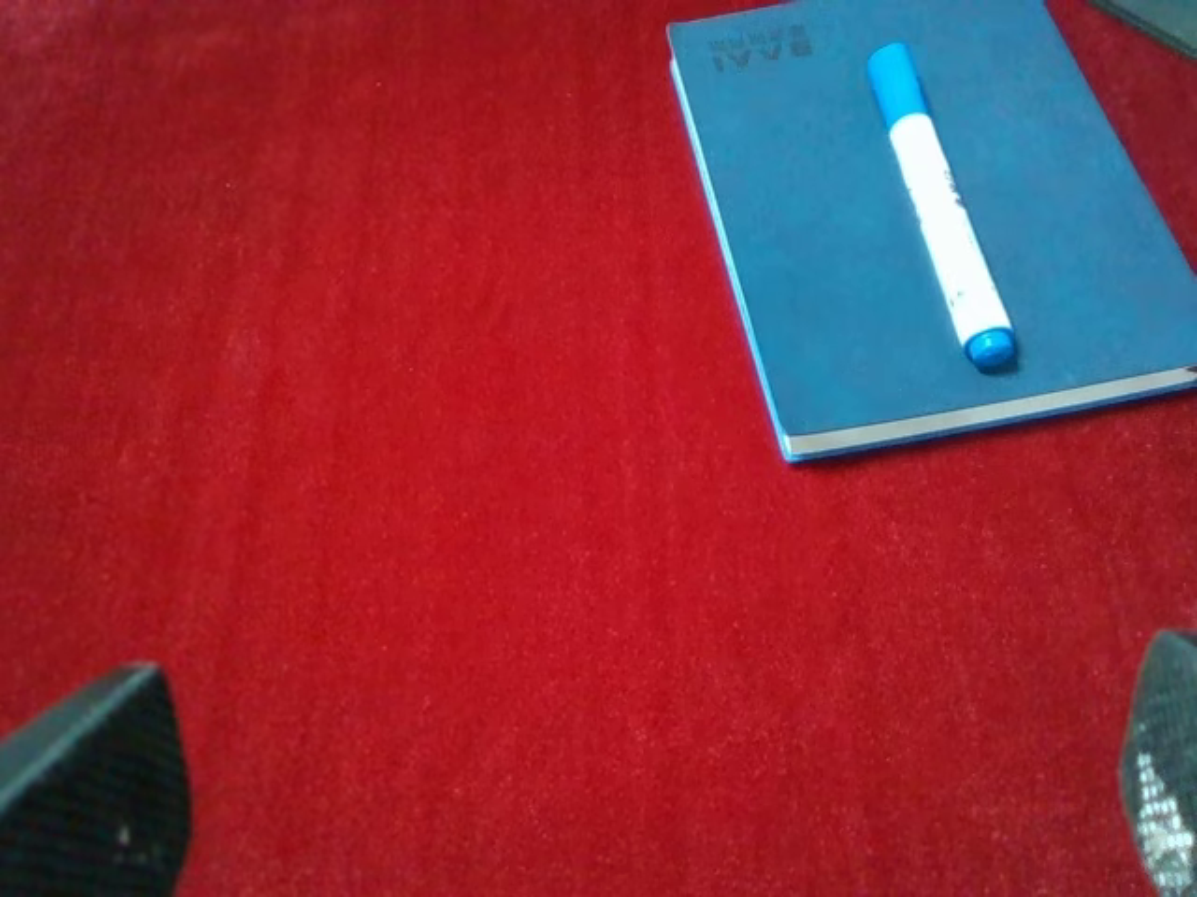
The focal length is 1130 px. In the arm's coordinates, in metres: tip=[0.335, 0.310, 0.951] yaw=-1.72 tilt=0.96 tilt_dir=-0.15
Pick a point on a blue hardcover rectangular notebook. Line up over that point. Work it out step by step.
Blue hardcover rectangular notebook: pixel (823, 281)
Where the gripper would land: below the image
Offset right in the image ~ 0.075 m
Offset up in the image ~ 0.226 m
Image right, in the arm's axes = (cos(yaw), sin(yaw)) = (cos(-1.72), sin(-1.72)) = (-0.149, -0.989)
Image up, in the arm's axes = (-sin(yaw), cos(yaw)) = (0.989, -0.149)
Move = offset right * image right + offset up * image up = 0.075 * (-0.149, -0.989) + 0.226 * (0.989, -0.149) = (0.212, -0.108) m
New position = tip + move = (0.335, 0.310) + (0.212, -0.108) = (0.547, 0.202) m
Length of the move = sqrt(0.212**2 + (-0.108)**2) = 0.238 m
Lined up already (within 0.02 m)? 0.238 >= 0.02, so no
